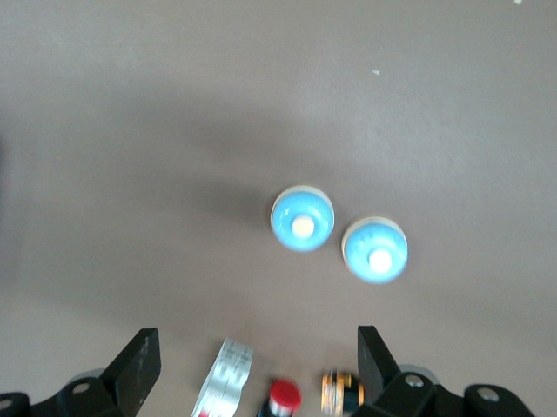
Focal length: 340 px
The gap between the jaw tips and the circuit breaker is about 220mm.
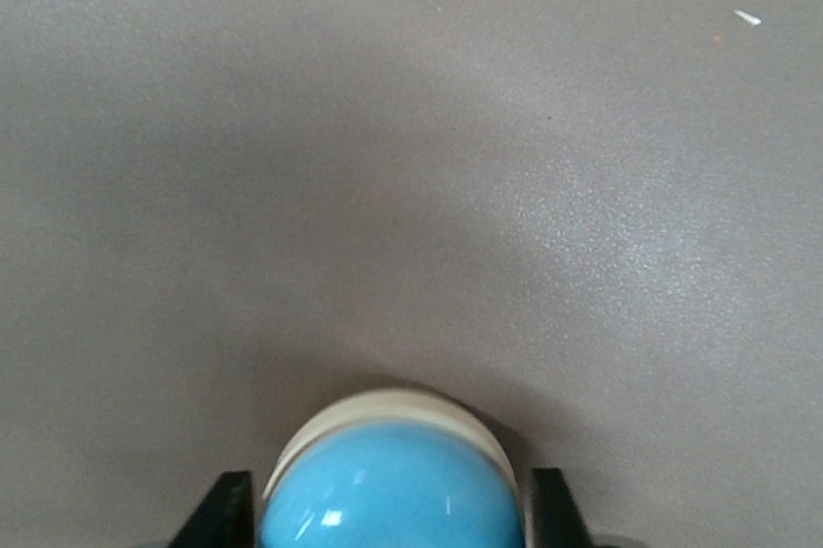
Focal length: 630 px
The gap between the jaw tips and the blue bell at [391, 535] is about 43mm.
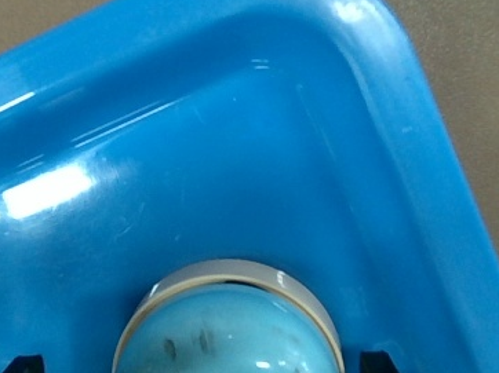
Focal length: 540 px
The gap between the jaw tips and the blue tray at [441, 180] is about 93mm.
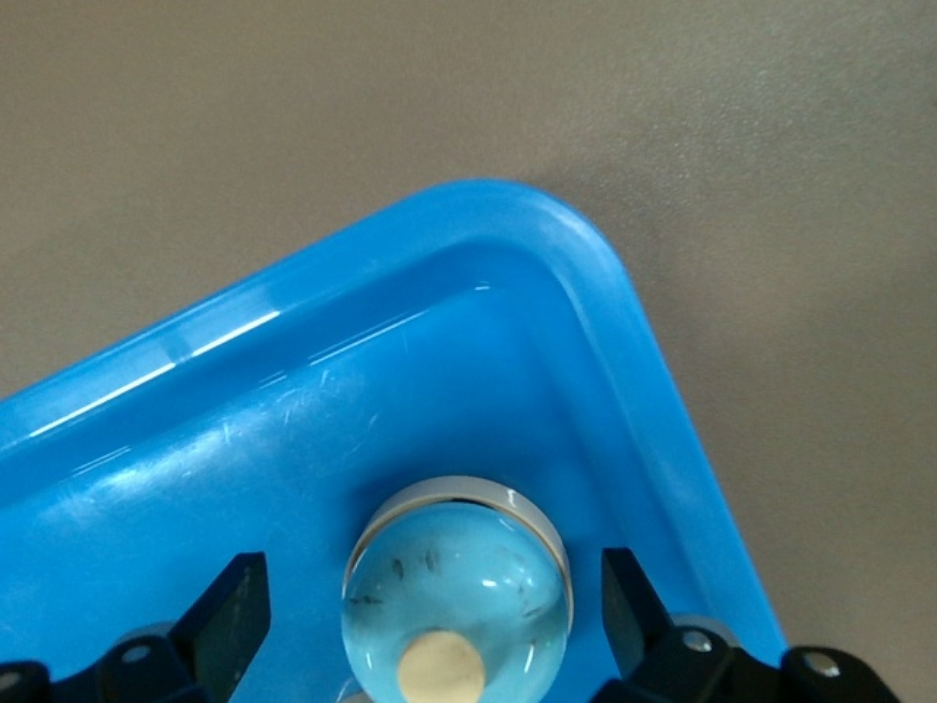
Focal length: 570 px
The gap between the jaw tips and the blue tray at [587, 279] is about 93mm.
